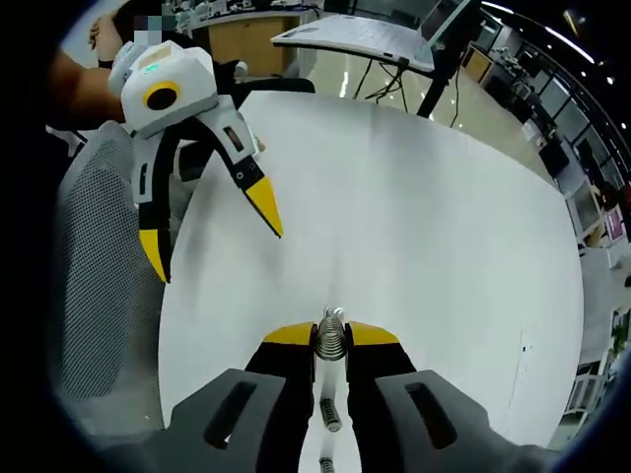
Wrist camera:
Give me the direct distance from the loose spring located at <332, 334> to the spot at pixel <288, 196>. Measure in inches. Leave out the unit.
Answer:
7.7
Would the spot at pixel <330, 77> be farther from the viewpoint than the loose spring located at <332, 334>? Answer yes or no.
Answer:
yes
What distance is the spot at pixel <375, 134> from the camera at in inches? Leave out the unit.
Answer:
13.0
From this vantage point, how far off is the spot at pixel <416, 273> in inches? Leave out the unit.
Answer:
9.5
Less than 8 inches between the lens and the spot at pixel <300, 114>? Answer yes or no.
Answer:
no
From the camera's point of view, is the spot at pixel <288, 196> or the spot at pixel <480, 111> farther away?
Answer:
spot at pixel <480, 111>
What distance separates the spot at pixel <223, 337> from the spot at pixel <330, 77> in inches? Leave out the unit.
Answer:
87.2
How far is the spot at pixel <223, 337> from where the picture was taken in inches? Leave out the unit.
Answer:
7.5
